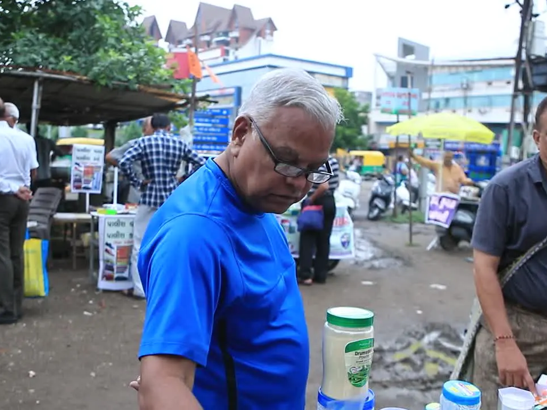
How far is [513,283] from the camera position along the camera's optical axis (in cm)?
240

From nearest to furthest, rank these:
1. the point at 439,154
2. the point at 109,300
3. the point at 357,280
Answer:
the point at 109,300 → the point at 357,280 → the point at 439,154

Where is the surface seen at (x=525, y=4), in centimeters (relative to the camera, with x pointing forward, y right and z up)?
(1006, 479, 382)

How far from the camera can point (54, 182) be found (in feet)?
33.2

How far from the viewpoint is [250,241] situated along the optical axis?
1295 millimetres

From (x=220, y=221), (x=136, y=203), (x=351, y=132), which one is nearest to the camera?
(x=220, y=221)

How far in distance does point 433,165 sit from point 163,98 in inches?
217

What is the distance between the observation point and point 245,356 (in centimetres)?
127

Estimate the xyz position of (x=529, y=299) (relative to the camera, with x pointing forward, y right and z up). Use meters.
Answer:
(2.38, 1.15, -0.42)

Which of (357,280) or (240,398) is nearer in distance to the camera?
(240,398)

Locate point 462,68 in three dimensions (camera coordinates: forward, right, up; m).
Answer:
(39.48, 14.15, 10.27)

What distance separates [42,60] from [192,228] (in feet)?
23.9

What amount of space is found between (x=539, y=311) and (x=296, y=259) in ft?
17.2

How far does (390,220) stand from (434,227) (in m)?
1.30

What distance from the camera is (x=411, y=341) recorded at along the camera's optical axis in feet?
17.1

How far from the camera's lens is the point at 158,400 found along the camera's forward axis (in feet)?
3.32

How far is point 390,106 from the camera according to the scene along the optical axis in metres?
15.7

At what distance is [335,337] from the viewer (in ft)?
4.96

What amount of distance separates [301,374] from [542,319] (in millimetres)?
1505

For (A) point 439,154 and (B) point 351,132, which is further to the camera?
(B) point 351,132

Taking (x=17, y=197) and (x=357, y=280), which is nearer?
(x=17, y=197)

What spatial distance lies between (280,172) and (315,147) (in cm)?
10

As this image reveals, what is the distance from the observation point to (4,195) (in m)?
4.76
